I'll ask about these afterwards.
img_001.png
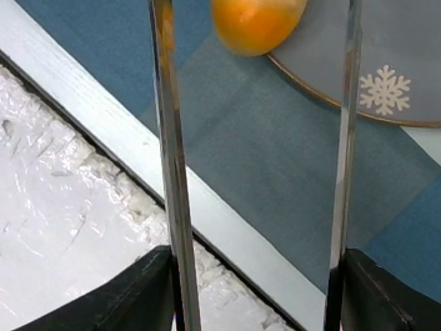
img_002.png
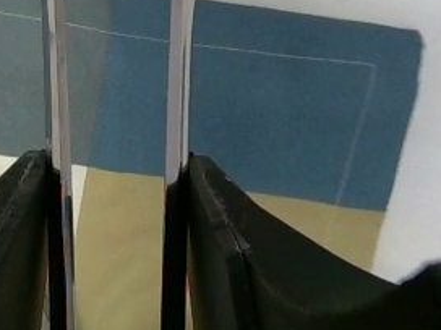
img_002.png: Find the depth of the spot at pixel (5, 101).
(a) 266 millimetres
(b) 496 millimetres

(a)

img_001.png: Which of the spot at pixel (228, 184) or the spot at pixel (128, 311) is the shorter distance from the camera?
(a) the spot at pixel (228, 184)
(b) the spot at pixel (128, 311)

(b)

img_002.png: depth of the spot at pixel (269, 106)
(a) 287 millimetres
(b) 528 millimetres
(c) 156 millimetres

(a)

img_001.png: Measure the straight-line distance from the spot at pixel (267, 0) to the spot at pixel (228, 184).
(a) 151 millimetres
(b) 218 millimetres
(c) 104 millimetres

(c)

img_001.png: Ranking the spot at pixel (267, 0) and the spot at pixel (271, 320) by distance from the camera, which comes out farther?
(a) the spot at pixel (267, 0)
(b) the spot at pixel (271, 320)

(b)

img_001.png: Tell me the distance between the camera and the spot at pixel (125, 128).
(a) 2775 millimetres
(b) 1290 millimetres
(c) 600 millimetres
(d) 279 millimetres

(d)

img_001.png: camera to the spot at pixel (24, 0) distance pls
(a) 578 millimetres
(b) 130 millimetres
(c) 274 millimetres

(c)

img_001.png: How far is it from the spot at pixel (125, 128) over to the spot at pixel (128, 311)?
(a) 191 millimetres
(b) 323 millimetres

(a)

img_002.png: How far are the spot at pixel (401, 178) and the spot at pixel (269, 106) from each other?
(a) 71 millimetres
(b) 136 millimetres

(a)

